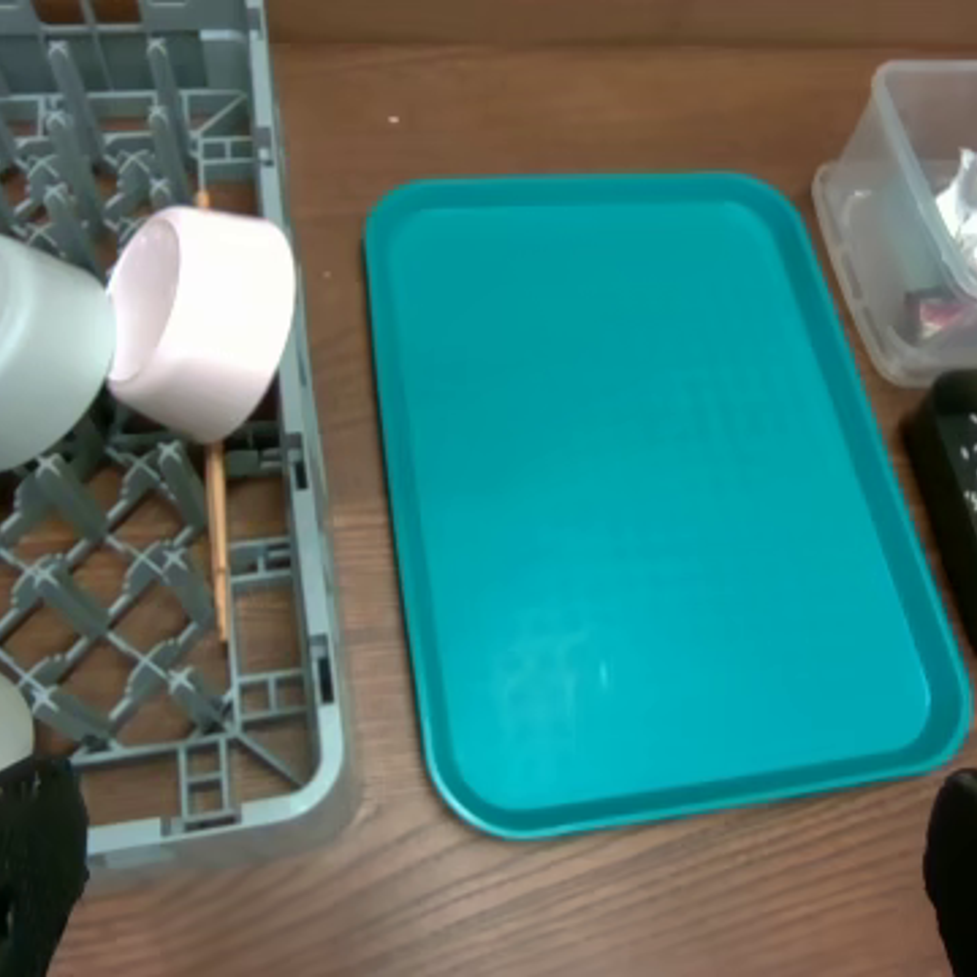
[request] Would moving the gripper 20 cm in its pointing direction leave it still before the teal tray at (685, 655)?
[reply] yes
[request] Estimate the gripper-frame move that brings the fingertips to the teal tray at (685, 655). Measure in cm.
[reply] 10 cm to the right, 22 cm down, 32 cm forward
